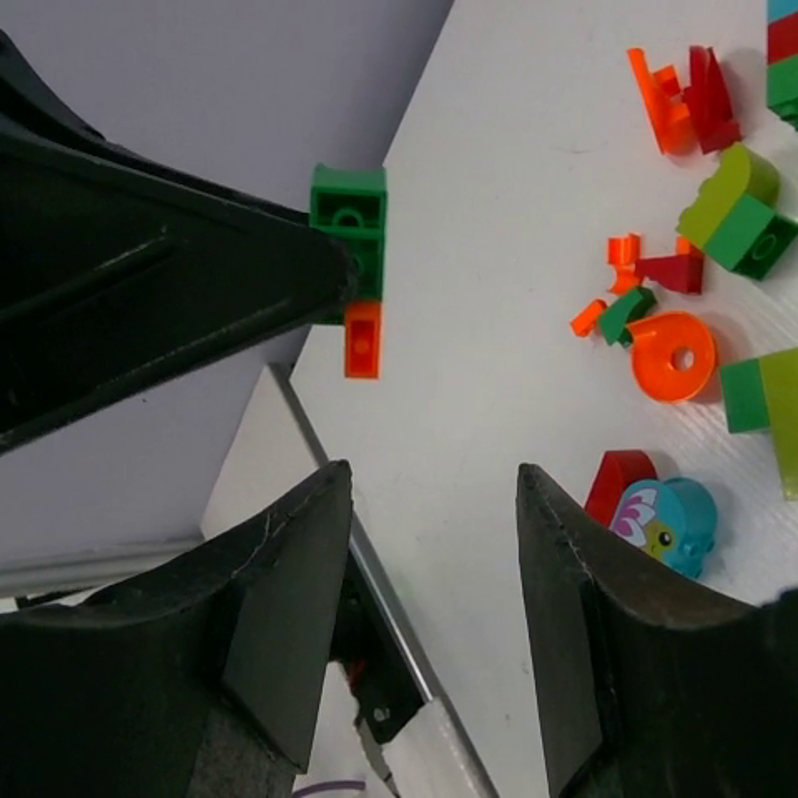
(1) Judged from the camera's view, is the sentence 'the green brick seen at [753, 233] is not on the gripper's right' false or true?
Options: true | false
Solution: false
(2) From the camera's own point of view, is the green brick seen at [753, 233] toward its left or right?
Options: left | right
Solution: right
